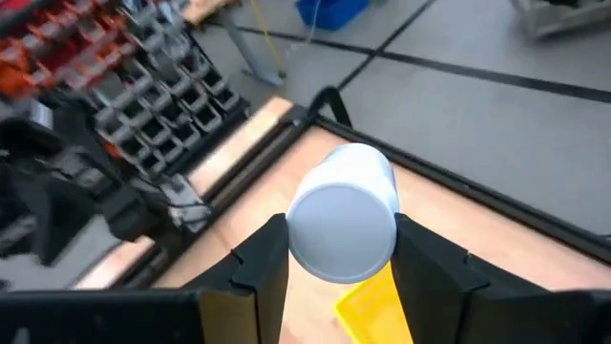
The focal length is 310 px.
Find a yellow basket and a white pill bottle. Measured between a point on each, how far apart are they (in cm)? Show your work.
Yellow basket: pixel (368, 310), depth ≈ 38.9 cm
White pill bottle: pixel (345, 205), depth ≈ 9.0 cm
Offset in the image plane ≈ 17.6 cm
Depth offset = 38.9 − 9.0 = 29.9 cm
Distance = √(offset in the image plane² + depth offset²) = √(17.6² + 29.9²) = 34.7 cm
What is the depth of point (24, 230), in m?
0.28
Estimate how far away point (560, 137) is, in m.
1.33
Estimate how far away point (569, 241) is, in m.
0.35
